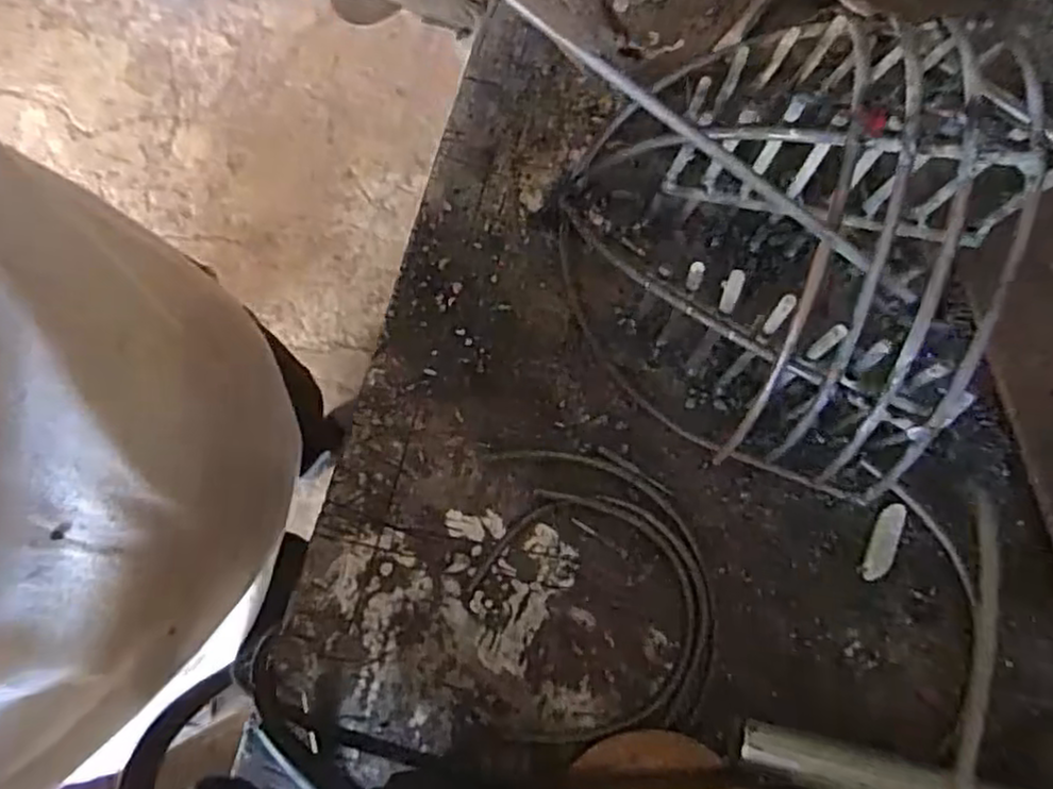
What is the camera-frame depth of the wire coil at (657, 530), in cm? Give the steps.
Edges: (599, 447), (599, 739)
Physical size across the view ≈ 14.0 cm
Size in pixels = 739 − 447 = 292 px
Focal length ≈ 730 px
Distance from the camera = focal length × physical size ÷ size in pixels = 730 × 14.0 ÷ 292 = 35.0 cm
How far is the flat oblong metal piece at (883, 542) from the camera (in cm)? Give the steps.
Edges: (896, 503), (871, 581)
Physical size across the view ≈ 4.0 cm
Size in pixels = √((896 − 871)² + (581 − 503)²) = 82 px
Distance from the camera = focal length × physical size ÷ size in pixels = 730 × 4.0 ÷ 82 = 35.6 cm
